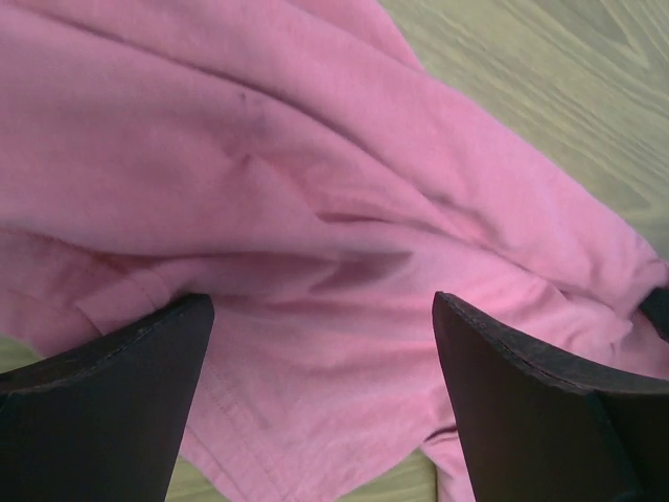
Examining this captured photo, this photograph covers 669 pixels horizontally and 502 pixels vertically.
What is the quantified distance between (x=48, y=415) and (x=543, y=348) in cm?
9.9

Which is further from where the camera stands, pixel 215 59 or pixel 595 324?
pixel 595 324

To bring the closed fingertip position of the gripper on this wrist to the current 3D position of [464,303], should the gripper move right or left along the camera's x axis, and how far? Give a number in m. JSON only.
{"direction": "right", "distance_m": 0.046}

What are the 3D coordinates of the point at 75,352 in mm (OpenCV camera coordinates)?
(-59, 22, 91)

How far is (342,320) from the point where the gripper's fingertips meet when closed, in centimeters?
3.2

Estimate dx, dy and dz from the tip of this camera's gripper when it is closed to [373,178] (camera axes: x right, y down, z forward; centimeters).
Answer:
(2.0, -4.6, 0.8)

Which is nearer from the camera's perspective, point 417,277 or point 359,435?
point 417,277

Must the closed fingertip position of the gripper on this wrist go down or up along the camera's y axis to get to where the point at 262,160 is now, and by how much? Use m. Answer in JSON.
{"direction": "up", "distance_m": 0.049}

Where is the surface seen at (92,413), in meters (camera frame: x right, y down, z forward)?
(-0.048, 0.031, 0.079)

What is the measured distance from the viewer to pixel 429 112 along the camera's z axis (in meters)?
0.16

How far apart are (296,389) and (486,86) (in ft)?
0.53

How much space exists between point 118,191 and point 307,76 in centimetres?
7.0

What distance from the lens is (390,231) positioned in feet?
0.56

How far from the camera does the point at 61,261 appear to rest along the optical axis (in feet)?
0.41

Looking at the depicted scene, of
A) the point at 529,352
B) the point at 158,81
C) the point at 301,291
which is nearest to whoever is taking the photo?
the point at 529,352

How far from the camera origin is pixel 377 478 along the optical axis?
24.0 cm

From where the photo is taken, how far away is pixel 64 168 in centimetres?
11.4

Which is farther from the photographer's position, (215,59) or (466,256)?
(466,256)

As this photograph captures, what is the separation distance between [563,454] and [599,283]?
0.760 ft

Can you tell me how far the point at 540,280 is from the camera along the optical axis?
236 mm

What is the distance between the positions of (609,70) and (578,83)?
0.090ft

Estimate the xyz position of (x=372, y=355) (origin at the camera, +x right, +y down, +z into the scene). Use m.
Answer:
(0.017, 0.046, 0.193)

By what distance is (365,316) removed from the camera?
0.18 meters

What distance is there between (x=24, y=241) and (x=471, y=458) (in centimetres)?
14.3

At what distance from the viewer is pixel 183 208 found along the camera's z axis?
0.428ft

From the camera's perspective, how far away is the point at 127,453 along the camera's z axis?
9.2cm

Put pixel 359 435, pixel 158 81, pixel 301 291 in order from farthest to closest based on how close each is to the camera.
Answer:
pixel 359 435, pixel 301 291, pixel 158 81
